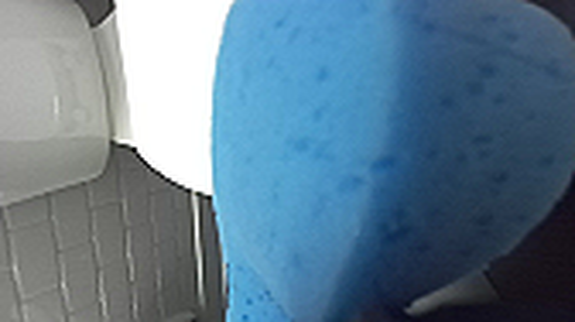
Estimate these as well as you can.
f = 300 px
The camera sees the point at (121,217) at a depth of 0.81 m.
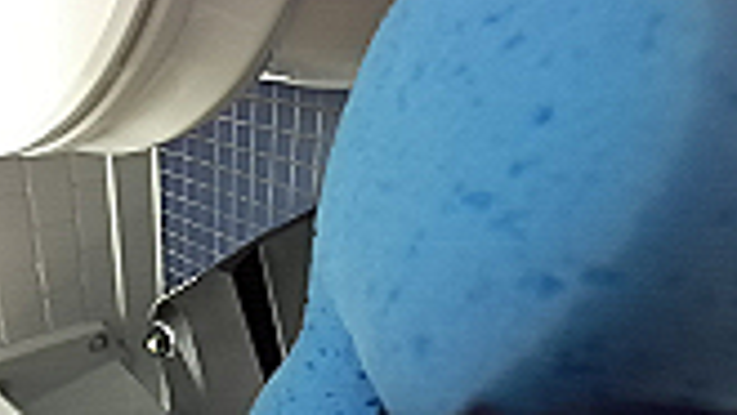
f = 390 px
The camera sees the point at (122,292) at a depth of 0.97 m.
